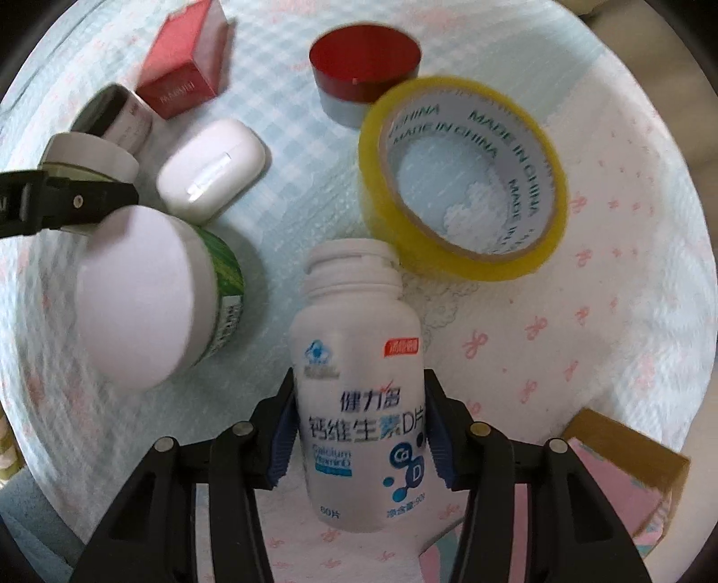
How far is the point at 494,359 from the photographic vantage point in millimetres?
144

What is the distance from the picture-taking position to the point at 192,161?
0.122 meters

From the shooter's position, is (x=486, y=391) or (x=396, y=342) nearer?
(x=396, y=342)

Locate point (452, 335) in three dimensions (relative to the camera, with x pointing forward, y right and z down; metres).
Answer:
(0.145, 0.052, 0.020)

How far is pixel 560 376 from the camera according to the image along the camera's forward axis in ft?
0.471

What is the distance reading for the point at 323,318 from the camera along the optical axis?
0.093m

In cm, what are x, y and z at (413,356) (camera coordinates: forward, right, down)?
(9.6, 2.0, 2.1)

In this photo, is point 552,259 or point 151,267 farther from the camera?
point 552,259

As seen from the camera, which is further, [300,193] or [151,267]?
[300,193]

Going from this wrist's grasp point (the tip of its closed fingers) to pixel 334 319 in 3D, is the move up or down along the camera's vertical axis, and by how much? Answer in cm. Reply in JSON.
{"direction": "up", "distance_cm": 3.0}

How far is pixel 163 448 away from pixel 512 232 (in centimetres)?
18.5

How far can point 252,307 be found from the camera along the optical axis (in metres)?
0.143

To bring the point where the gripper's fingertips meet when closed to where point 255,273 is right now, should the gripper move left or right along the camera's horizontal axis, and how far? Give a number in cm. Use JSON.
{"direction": "left", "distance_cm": 5.8}

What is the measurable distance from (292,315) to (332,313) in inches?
2.32

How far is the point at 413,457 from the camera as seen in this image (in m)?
0.089

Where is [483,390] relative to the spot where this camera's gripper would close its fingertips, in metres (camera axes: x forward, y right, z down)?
(0.014, 0.072, 0.017)

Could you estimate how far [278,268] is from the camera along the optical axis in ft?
0.474

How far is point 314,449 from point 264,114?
187 millimetres

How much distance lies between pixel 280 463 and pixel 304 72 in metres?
0.221

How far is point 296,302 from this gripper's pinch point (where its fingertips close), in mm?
51

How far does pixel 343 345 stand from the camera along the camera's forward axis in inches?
3.49

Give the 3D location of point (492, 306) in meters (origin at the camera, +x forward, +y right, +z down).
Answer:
(0.146, 0.078, 0.004)

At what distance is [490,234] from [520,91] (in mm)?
144

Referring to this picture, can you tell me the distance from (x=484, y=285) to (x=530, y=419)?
3.83 inches

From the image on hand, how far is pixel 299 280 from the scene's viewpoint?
14.5cm
